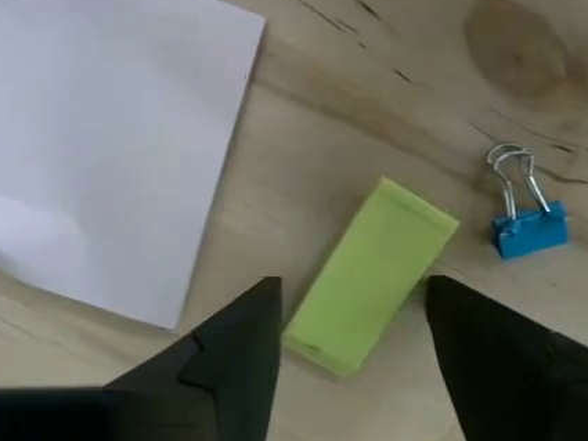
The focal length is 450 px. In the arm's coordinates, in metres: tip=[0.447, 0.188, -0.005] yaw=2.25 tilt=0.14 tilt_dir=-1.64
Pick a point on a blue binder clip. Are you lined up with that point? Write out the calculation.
Blue binder clip: pixel (531, 230)
Going straight down, the gripper lands at: (364, 293)
Error right in the picture ≈ 0.036 m
Error up in the picture ≈ 0.019 m
Picture right, in the arm's axes = (cos(yaw), sin(yaw)) = (cos(2.25), sin(2.25)) = (-0.628, 0.778)
Picture up, in the arm's axes = (-sin(yaw), cos(yaw)) = (-0.778, -0.628)
Move = error right × picture right + error up × picture up = 0.036 × (-0.628, 0.778) + 0.019 × (-0.778, -0.628) = (-0.037, 0.016) m
New position = tip + move = (0.447, 0.188) + (-0.037, 0.016) = (0.410, 0.204) m
Length of the move = √((-0.037)² + 0.016²) = 0.040 m
Lined up (within 0.02 m)? 0.040 ≥ 0.02, so no
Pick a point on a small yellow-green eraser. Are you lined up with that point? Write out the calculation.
Small yellow-green eraser: pixel (400, 230)
Going straight down, the gripper lands at: (364, 293)
Error right in the picture ≈ 0.007 m
Error up in the picture ≈ 0.018 m
Picture right, in the arm's axes = (cos(yaw), sin(yaw)) = (cos(2.25), sin(2.25)) = (-0.628, 0.778)
Picture up, in the arm's axes = (-sin(yaw), cos(yaw)) = (-0.778, -0.628)
Move = error right × picture right + error up × picture up = 0.007 × (-0.628, 0.778) + 0.018 × (-0.778, -0.628) = (-0.018, -0.006) m
New position = tip + move = (0.447, 0.188) + (-0.018, -0.006) = (0.429, 0.182) m
Length of the move = √((-0.018)² + (-0.006)²) = 0.019 m
Lined up (within 0.02 m)? 0.019 < 0.02, so yes
